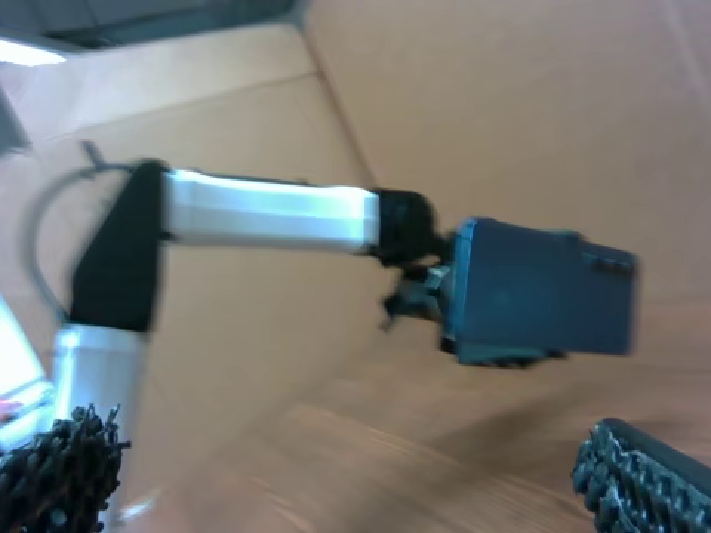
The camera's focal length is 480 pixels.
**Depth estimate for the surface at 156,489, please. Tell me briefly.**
Measured from the camera, the surface at 156,489 is 0.867 meters away.

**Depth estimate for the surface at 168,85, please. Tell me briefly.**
Measured from the camera, the surface at 168,85 is 0.862 meters away.

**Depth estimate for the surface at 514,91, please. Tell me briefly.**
Measured from the camera, the surface at 514,91 is 0.691 meters away.

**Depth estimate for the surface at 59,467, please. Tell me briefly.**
Measured from the camera, the surface at 59,467 is 0.075 meters away.

